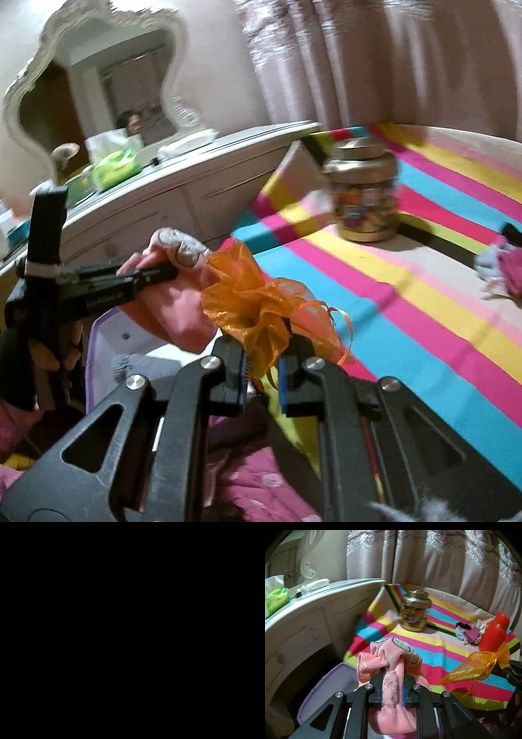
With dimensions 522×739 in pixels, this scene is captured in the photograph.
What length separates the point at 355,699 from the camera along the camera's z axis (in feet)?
0.205

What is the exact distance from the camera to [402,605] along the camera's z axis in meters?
0.396

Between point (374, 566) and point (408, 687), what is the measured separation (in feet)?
2.203

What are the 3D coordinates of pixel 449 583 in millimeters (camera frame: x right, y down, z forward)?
(369, -371, 490)

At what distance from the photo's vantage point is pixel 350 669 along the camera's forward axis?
0.278 meters

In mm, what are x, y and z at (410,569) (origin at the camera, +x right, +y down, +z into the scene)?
(120, -469, 528)

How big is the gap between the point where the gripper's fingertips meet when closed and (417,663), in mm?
36

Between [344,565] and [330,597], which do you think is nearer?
[330,597]

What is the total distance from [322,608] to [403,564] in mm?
517

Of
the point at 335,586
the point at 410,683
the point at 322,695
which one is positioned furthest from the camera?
the point at 335,586

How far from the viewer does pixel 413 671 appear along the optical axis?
13.3 centimetres

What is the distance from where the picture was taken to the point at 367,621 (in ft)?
1.227

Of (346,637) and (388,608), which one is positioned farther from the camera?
(388,608)

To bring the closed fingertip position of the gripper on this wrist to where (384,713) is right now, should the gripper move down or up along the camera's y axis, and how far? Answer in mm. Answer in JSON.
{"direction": "down", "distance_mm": 25}

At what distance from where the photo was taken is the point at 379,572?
20.18 inches

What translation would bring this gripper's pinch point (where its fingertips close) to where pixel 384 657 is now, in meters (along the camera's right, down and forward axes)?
(-0.009, -0.014, -0.017)

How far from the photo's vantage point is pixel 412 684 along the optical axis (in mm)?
84

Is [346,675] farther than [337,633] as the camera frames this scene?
No

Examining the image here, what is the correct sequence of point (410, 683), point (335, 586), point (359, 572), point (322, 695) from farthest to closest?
point (359, 572)
point (335, 586)
point (322, 695)
point (410, 683)

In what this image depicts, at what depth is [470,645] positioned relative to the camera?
384 mm

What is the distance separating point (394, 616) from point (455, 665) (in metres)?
0.332

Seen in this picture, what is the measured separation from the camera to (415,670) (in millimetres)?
134

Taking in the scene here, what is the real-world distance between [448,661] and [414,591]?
0.299 m

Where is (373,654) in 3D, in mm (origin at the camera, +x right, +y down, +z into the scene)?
(-25, 18, 129)

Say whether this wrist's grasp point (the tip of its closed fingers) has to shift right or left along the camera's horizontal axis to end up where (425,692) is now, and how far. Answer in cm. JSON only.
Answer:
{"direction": "right", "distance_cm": 2.8}

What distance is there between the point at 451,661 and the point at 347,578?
905 millimetres

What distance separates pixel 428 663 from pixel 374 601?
12.50 inches
